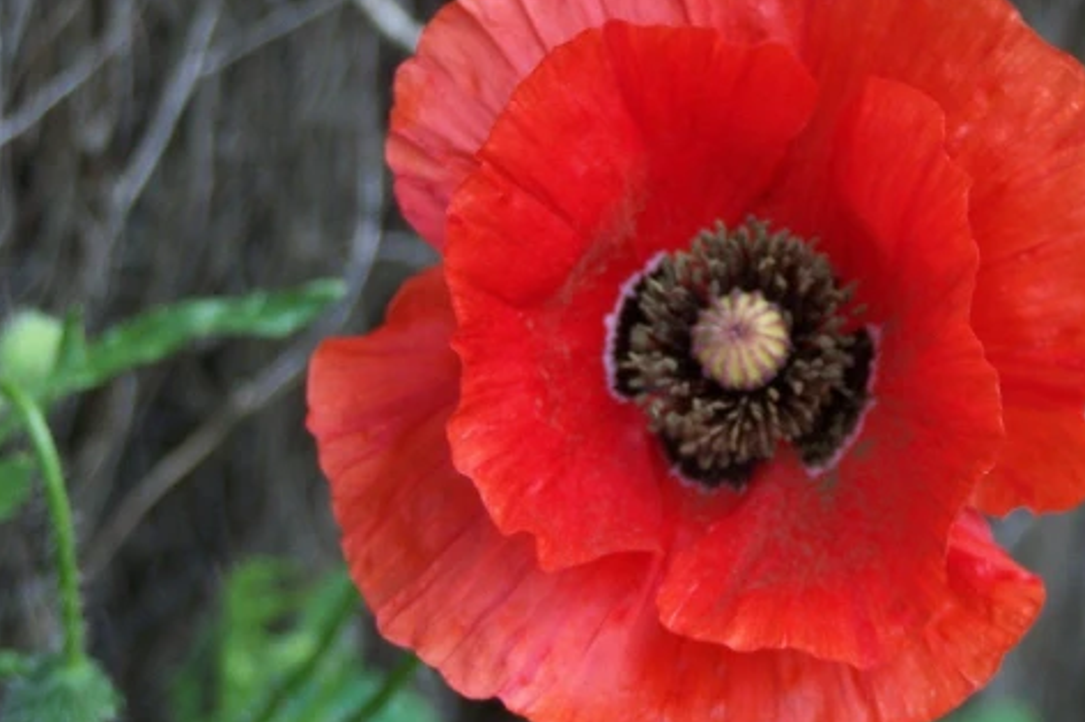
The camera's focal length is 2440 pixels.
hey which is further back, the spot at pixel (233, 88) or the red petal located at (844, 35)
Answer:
The spot at pixel (233, 88)
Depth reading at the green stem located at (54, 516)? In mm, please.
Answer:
~196 millimetres
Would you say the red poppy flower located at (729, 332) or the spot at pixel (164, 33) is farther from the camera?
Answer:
The spot at pixel (164, 33)
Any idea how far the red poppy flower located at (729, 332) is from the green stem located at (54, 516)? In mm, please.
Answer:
~58 millimetres
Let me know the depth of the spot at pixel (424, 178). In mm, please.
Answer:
~198 millimetres
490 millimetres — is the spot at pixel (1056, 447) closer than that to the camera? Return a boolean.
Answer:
True
